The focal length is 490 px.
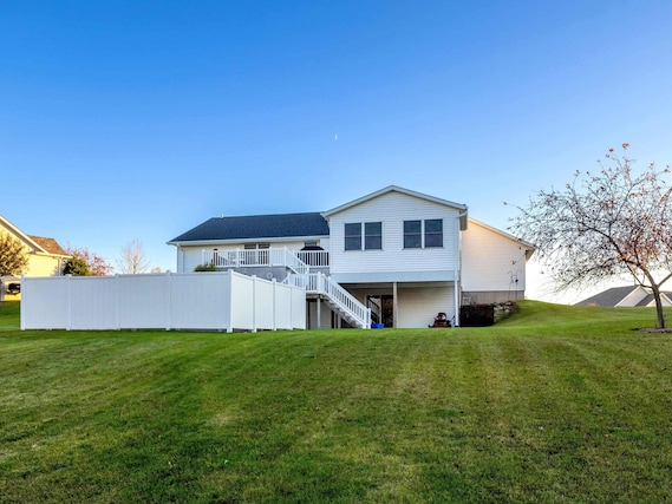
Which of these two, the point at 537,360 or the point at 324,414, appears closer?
the point at 324,414

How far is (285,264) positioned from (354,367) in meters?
14.2

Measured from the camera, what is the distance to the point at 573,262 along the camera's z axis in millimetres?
12416

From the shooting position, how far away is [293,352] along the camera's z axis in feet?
30.4

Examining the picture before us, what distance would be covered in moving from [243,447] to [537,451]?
2.94 meters

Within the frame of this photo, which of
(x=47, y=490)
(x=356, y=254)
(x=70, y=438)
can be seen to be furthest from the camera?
(x=356, y=254)

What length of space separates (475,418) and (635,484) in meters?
1.80

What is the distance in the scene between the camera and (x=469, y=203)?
2154cm

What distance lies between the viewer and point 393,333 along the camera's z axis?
11968mm

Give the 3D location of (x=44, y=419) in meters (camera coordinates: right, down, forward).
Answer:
(-3.68, 2.12, 6.17)

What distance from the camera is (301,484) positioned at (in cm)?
428

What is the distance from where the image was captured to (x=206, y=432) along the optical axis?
554 centimetres

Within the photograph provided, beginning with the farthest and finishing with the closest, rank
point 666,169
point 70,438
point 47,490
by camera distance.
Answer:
point 666,169, point 70,438, point 47,490

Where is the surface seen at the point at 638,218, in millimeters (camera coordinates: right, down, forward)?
(7247, -791, 11651)

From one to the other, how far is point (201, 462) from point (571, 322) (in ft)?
47.5

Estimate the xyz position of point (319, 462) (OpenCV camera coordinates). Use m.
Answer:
(-0.16, 2.02, 4.69)

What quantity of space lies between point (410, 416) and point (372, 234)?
54.4 feet

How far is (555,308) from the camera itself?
80.7 ft

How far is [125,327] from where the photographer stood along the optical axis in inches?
513

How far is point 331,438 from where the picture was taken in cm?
525

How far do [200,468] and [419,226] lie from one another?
1794cm

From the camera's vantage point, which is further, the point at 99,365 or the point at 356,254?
the point at 356,254

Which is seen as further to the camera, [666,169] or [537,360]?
[666,169]
